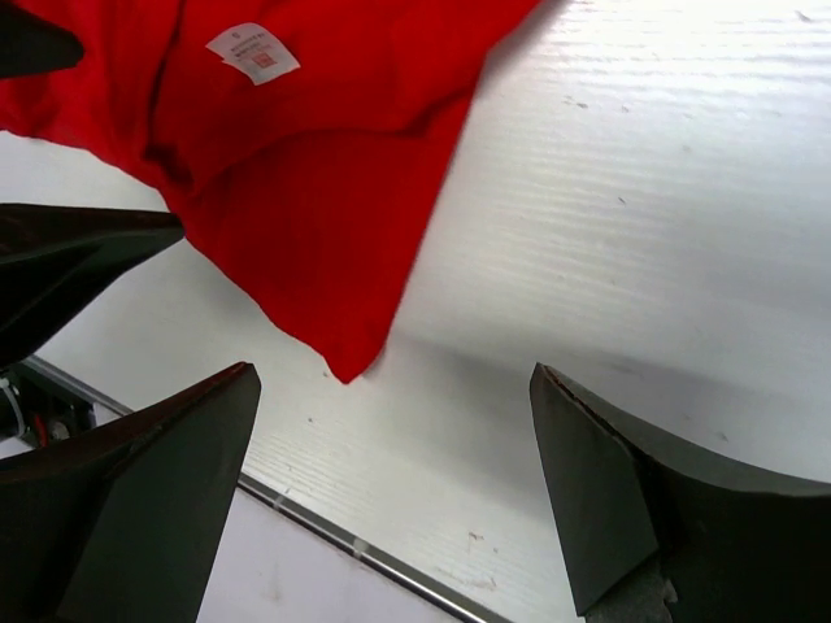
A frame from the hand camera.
**Question:** Tell me the distance from the viewpoint to the red cloth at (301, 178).
**Answer:** The distance between the lens and the red cloth is 0.235 m.

**Question:** Please check if the fingers are aligned to the red cloth within 0.02 m.
**Answer:** no

